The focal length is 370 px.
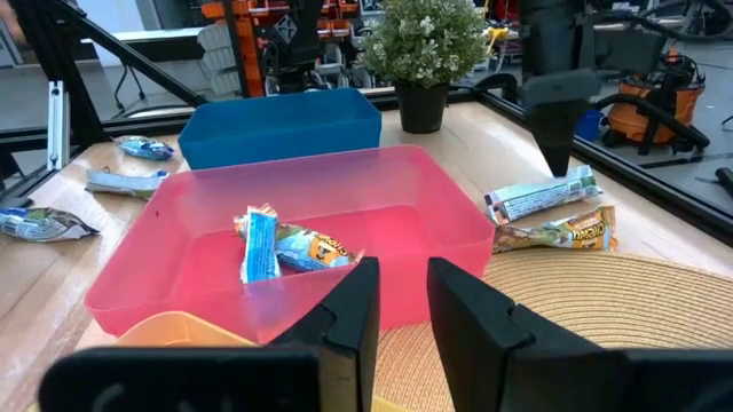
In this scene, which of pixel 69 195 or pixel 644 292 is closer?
pixel 644 292

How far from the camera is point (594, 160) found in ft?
1.54

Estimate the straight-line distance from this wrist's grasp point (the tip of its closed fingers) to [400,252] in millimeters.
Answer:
232

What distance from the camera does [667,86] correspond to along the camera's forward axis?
238.9cm

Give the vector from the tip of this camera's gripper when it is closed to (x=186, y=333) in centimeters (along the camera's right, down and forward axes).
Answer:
(-11.1, 5.0, 9.3)

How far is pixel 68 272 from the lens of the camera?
0.33 meters

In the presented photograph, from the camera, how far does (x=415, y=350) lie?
24.5 cm

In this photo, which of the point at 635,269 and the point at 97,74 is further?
the point at 97,74

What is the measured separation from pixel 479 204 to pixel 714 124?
12.350ft

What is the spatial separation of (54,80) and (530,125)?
697 mm

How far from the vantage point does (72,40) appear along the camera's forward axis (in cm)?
60.1

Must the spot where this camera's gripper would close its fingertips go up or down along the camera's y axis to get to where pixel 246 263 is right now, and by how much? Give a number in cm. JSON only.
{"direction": "down", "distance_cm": 2.6}

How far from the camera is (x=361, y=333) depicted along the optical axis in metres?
0.06

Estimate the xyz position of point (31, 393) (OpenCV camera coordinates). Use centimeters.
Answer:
(-21.3, 11.7, 23.2)

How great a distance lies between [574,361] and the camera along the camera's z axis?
1.72 inches

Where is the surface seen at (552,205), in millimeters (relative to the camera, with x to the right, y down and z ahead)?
(190, -3, 381)

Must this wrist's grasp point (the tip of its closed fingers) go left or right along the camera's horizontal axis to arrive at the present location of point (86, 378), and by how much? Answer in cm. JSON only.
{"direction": "left", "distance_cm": 3.8}

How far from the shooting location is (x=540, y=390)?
0.05 meters

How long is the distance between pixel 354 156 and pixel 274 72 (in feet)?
1.15

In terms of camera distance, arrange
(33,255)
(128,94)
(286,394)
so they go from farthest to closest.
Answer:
(128,94)
(33,255)
(286,394)

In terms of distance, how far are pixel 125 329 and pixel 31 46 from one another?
1.947 ft

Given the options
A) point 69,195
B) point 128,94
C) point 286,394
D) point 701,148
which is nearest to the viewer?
point 286,394

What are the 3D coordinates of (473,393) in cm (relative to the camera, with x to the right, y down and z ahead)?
(2.1, 3.7, 7.3)

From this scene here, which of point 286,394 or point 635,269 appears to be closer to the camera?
point 286,394

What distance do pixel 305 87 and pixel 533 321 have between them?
67.6 centimetres

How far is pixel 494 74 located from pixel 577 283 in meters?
0.57

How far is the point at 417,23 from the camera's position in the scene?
498 millimetres
